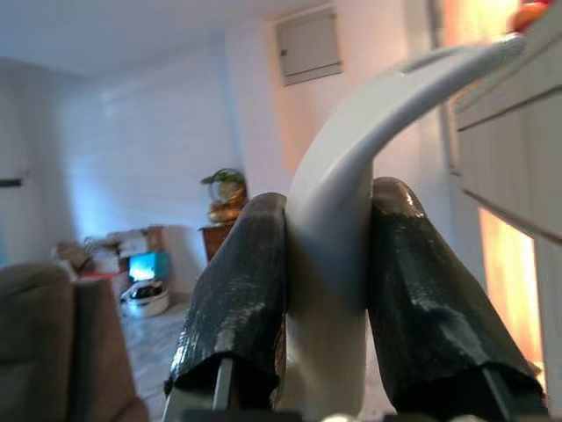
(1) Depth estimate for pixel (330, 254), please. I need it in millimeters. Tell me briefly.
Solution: Looks like 74 mm.
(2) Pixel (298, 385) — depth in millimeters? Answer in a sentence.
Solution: I'd say 91 mm.
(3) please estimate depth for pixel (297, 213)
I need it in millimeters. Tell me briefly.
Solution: Close to 74 mm.
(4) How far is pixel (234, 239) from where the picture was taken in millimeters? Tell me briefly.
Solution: About 72 mm.
